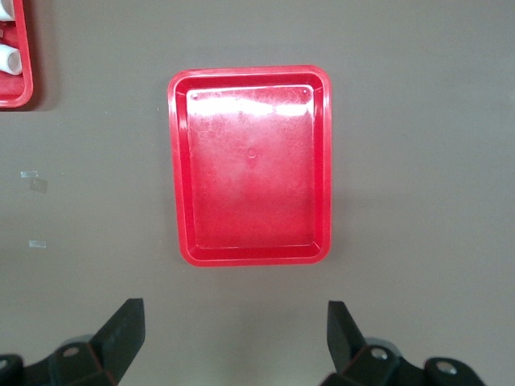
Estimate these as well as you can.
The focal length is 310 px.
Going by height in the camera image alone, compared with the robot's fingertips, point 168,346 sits lower.
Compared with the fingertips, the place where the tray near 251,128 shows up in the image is higher.
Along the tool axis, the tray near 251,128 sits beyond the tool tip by 15.4 inches.
